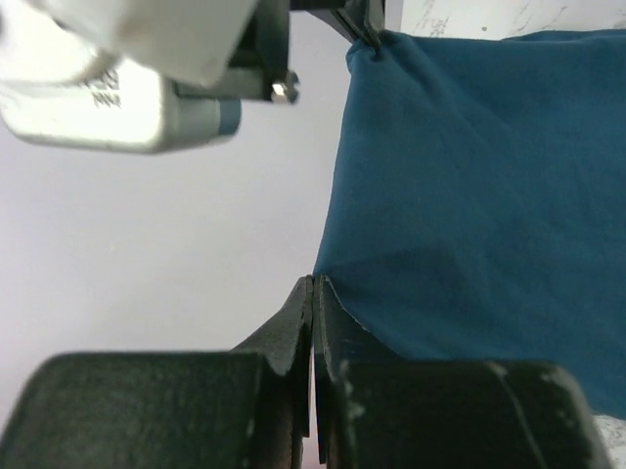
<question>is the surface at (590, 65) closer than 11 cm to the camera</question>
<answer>Nope</answer>
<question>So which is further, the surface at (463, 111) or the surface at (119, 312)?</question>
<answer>The surface at (119, 312)</answer>
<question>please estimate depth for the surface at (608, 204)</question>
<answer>19.0 cm</answer>
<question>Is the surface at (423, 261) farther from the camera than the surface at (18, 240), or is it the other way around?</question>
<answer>The surface at (18, 240)</answer>
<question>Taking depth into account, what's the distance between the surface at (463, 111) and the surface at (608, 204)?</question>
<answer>8.6 cm</answer>
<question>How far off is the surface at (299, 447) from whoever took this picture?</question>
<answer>6.7 cm</answer>
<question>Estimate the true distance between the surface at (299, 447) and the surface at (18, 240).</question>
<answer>44.2 cm</answer>
